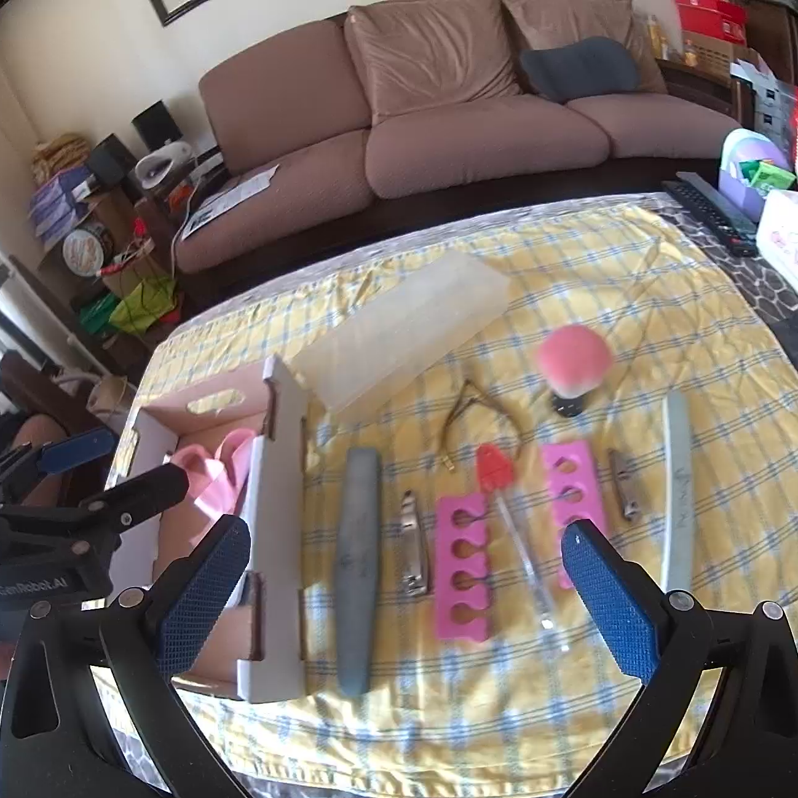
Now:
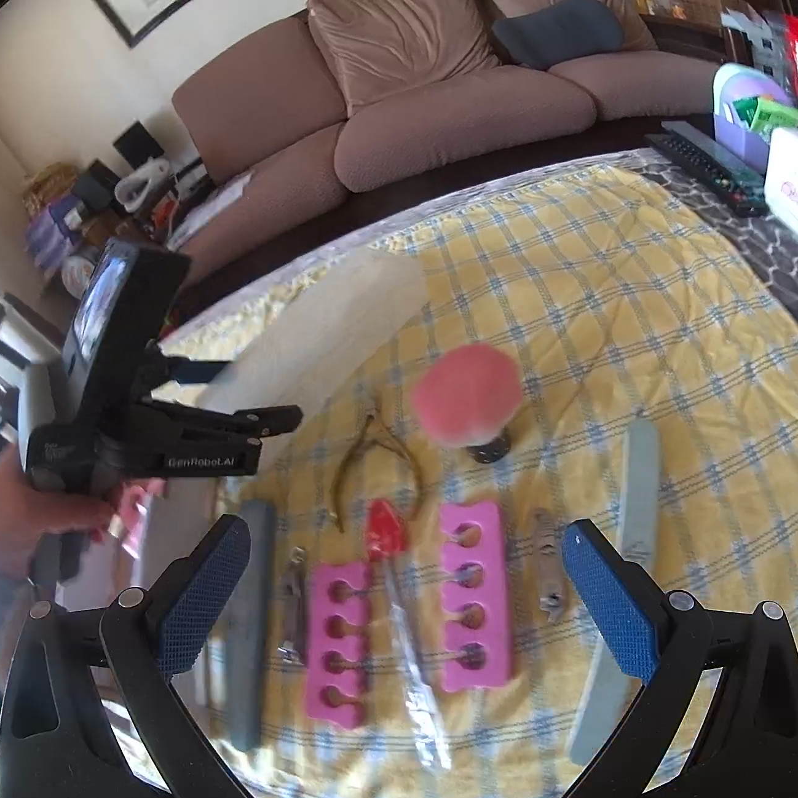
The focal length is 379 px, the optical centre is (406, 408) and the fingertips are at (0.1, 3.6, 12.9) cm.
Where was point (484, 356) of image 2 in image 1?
[585, 333]
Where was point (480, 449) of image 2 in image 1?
[564, 405]
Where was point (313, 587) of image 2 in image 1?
[434, 518]
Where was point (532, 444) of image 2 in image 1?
[600, 404]
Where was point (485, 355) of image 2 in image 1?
[586, 332]
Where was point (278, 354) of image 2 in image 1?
[380, 326]
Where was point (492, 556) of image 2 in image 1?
[588, 479]
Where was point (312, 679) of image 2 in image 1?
[440, 600]
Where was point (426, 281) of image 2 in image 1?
[506, 281]
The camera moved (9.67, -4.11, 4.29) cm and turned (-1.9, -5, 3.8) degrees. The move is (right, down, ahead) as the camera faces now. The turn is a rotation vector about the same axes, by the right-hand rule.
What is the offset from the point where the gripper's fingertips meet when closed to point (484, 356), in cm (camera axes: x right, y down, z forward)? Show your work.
In image 1: (585, 333)
Lens distortion: too large to triangulate
Depth by eye ≈ 16.5 cm
Right of the camera = (x - centre x) × depth / focal length = (484 - 406) × 16.5 / 379 = 3.4 cm
Down from the camera = (y - centre y) × depth / focal length = (356 - 408) × 16.5 / 379 = -2.3 cm
From the fingertips = (right, down, depth) - fingertips = (3.4, -2.3, 16.5) - (0.1, 3.6, 12.9) = (3.3, -5.9, 3.6) cm
Would the fingertips close on that exact spot? no
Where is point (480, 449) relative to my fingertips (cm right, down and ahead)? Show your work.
In image 1: (564, 405)
Lens distortion: too large to triangulate
Depth by eye ≈ 19.4 cm
Right of the camera = (x - centre x) × depth / focal length = (480 - 406) × 19.4 / 379 = 3.8 cm
Down from the camera = (y - centre y) × depth / focal length = (449 - 408) × 19.4 / 379 = 2.1 cm
From the fingertips = (right, down, depth) - fingertips = (3.8, 2.1, 19.4) - (0.1, 3.6, 12.9) = (3.7, -1.5, 6.5) cm
Would the fingertips close on that exact spot? no
